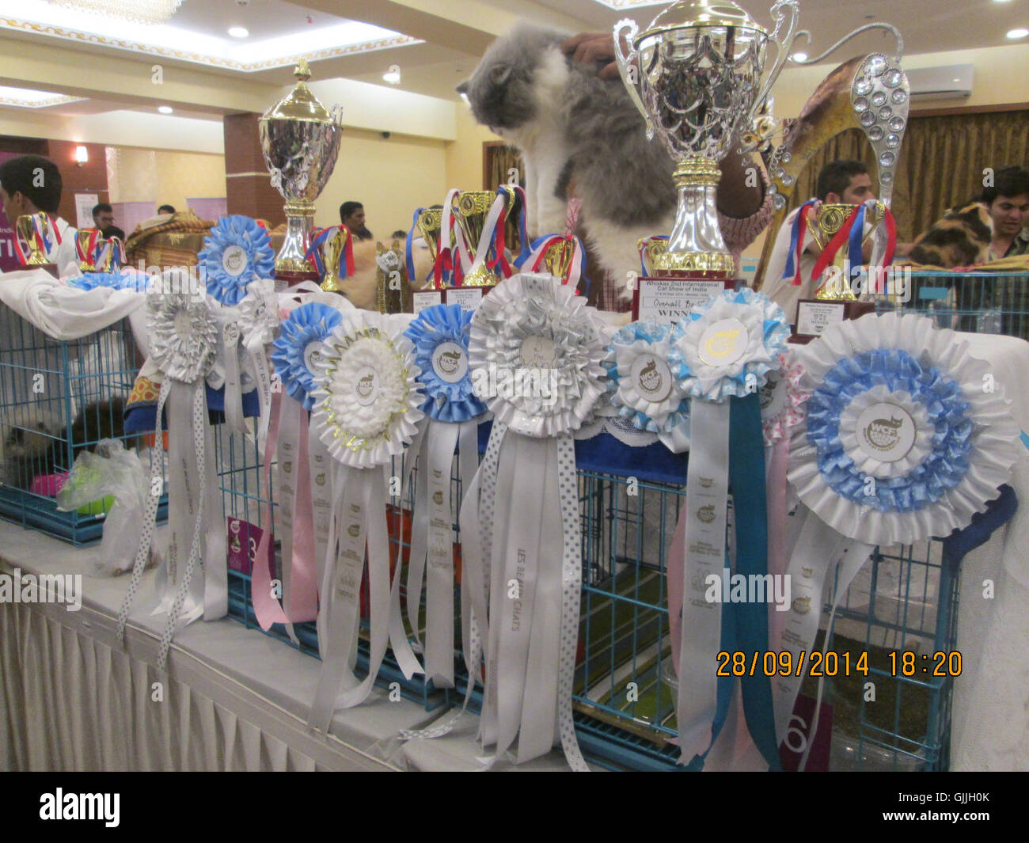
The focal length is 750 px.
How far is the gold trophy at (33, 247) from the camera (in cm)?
210.5
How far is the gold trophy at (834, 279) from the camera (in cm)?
89.2
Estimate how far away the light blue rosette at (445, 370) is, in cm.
98.4
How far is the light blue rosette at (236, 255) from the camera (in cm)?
135.1
